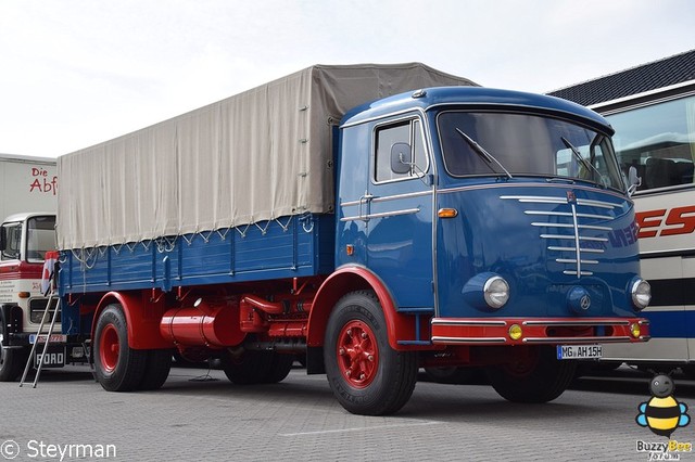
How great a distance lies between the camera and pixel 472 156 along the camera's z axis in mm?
9242

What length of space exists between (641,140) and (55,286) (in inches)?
379

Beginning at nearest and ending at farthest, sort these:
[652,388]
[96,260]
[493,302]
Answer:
[652,388], [493,302], [96,260]

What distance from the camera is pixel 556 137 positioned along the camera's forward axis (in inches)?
382

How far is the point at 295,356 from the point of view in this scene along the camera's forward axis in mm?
13664

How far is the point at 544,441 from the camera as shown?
25.5ft

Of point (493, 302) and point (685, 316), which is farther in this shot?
point (685, 316)

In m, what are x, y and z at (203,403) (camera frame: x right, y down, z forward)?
(-1.77, 2.13, 11.92)

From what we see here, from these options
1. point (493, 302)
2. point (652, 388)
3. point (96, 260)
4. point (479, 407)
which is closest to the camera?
point (652, 388)

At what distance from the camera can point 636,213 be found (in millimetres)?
12031

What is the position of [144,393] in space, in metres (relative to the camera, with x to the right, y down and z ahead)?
(-2.89, 2.32, 13.83)

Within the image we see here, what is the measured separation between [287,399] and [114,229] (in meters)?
4.13

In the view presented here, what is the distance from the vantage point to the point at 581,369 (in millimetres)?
13633

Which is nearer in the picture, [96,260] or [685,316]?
[685,316]

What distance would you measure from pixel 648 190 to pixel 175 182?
6.27m

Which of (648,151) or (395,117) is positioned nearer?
(395,117)

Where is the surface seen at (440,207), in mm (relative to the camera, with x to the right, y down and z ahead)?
(867, -218, 9039)

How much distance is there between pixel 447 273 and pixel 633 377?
747 cm

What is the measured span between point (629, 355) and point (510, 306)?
405cm

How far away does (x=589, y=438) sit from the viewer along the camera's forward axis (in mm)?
7914

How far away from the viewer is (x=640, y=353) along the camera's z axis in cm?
1201

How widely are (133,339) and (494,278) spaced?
6.70 meters

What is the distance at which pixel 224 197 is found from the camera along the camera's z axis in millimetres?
12320
